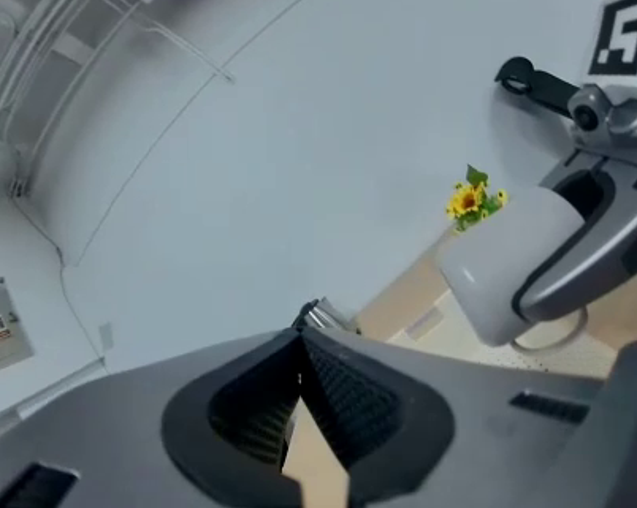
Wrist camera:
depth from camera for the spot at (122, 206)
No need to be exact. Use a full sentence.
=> The spot at (122, 206) lies at roughly 1.11m from the camera.
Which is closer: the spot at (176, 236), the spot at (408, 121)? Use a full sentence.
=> Between the spot at (408, 121) and the spot at (176, 236), the nearer to the camera turns out to be the spot at (408, 121).
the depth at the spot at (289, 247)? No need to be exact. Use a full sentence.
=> Relative to the camera, the spot at (289, 247) sits at a depth of 1.09m.
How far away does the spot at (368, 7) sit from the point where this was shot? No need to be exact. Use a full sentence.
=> From the viewpoint of this photo, the spot at (368, 7) is 0.84m away.
